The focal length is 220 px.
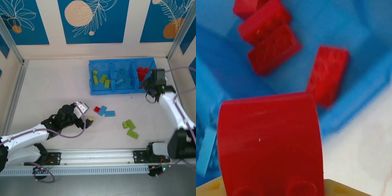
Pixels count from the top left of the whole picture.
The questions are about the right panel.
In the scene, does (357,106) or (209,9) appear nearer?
(357,106)

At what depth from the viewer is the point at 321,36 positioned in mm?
270

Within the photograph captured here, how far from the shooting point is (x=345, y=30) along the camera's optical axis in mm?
258

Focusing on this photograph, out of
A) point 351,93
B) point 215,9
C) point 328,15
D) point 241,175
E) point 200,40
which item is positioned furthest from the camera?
point 215,9

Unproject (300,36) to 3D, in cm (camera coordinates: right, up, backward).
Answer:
(0.7, 7.7, -28.1)

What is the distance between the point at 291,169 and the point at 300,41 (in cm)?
23.5

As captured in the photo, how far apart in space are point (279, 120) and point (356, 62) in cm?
20.3

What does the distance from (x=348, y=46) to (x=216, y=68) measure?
0.145m

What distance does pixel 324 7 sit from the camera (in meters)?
0.272

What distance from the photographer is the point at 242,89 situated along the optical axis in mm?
216

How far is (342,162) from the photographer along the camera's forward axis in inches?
9.53

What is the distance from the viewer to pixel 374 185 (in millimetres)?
226

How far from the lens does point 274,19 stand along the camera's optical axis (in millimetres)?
268

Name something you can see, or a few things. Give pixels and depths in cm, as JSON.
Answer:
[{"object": "curved red brick", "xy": [269, 162], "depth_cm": 6.3}]

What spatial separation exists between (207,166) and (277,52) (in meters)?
0.176

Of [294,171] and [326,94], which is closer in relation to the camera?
[294,171]

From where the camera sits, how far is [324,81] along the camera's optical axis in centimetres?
24.0

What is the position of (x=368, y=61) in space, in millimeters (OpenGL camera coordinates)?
(79, 38, -243)
